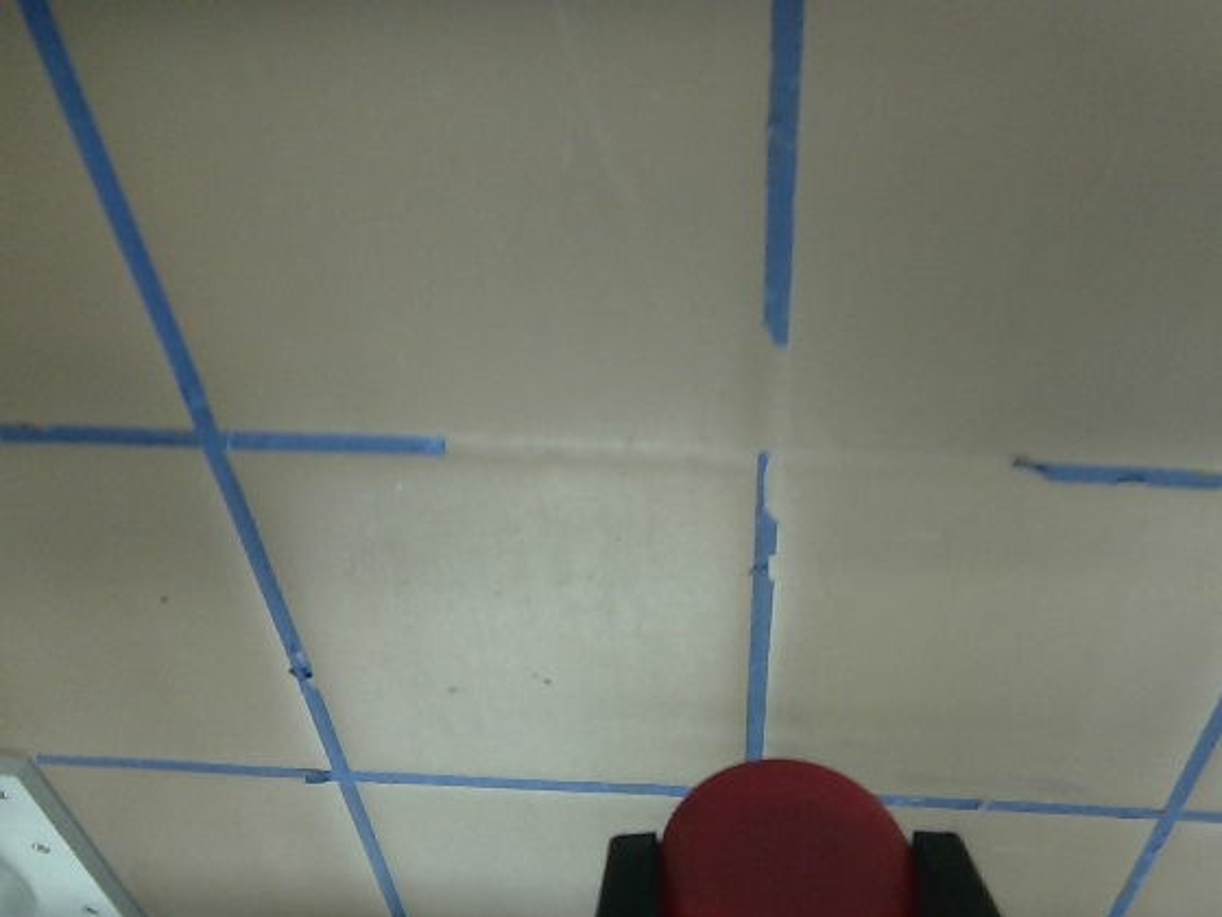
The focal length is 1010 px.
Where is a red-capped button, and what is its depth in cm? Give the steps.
Position in the image: (788, 885)
Edges: (662, 891), (913, 891)
Apparent size = 913 - 662 = 251 px
Real size ≈ 3.5 cm
Depth = focal length × real size / apparent size = 1010 × 3.5 / 251 = 14.1 cm
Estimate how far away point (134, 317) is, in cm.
39.4
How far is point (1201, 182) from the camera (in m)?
0.339
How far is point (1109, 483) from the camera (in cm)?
42.4
